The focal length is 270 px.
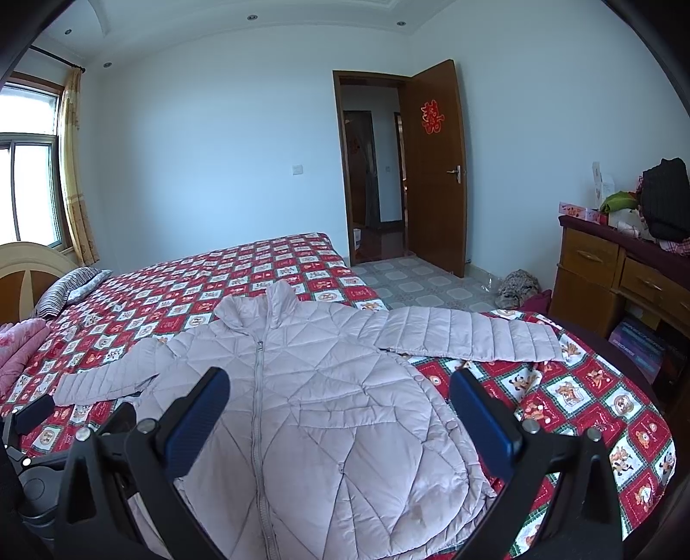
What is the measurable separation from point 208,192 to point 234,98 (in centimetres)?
94.0

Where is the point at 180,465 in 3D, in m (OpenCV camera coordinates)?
(-0.051, 0.056, 0.062)

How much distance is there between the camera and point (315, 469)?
0.856ft

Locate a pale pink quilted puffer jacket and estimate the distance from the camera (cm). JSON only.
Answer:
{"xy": [319, 400], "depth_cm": 36.2}

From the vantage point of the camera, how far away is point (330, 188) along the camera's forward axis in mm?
2392

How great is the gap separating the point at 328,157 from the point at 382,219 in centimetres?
222.3

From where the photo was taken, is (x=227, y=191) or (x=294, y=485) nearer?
(x=294, y=485)

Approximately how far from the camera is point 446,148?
6.307 ft

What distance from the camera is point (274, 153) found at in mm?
2125

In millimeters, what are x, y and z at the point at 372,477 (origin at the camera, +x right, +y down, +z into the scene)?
(38, 196, 234)

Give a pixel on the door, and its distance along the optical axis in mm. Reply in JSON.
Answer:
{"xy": [436, 172], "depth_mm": 2188}

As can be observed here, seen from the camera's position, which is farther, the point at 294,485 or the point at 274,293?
the point at 274,293

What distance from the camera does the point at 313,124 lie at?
6.911ft

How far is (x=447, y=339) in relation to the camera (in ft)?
1.484

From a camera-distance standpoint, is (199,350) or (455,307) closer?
(199,350)

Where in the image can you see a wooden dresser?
(612,267)

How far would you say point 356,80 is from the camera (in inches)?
80.81

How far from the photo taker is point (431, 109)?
189.7 cm

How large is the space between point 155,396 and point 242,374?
17.8 cm

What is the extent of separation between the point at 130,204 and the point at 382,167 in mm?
3686
